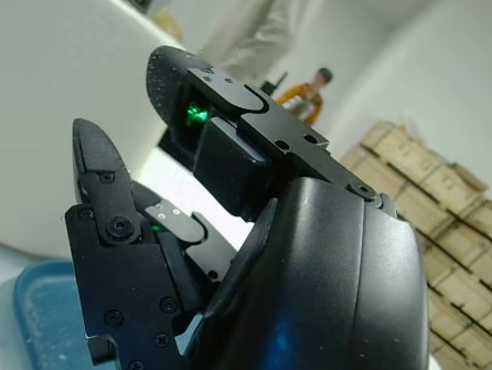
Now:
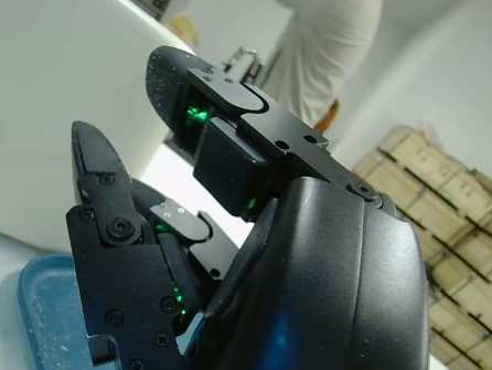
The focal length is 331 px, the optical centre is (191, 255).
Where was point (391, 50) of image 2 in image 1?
[372, 46]
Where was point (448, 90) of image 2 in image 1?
[428, 85]
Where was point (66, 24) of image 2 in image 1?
[58, 26]
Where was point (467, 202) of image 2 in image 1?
[448, 195]
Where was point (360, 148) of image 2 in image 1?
[344, 144]
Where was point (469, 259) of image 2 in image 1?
[451, 250]
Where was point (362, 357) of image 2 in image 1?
on the gripper
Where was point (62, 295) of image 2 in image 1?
[59, 302]
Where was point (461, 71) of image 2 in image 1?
[441, 66]
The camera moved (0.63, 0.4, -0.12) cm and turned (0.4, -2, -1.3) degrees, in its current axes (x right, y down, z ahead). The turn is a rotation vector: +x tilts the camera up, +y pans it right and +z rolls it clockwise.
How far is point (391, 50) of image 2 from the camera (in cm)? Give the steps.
In image 1: (372, 46)
Lens distortion: small
With the camera's turn undone = (372, 46) rotated by (-0.4, 2, 1.3) degrees = (391, 49)
Parallax in y = 49 − 50 = -1 px, too small to triangulate
Estimated depth ≈ 323.9 cm
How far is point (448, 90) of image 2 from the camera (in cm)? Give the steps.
In image 1: (428, 85)
Lens distortion: small
With the camera's turn undone = (428, 85) rotated by (-0.4, 2, 1.3) degrees = (449, 89)
Parallax in x = 449 − 448 = 1 px, too small to triangulate
Estimated depth ≈ 296.5 cm
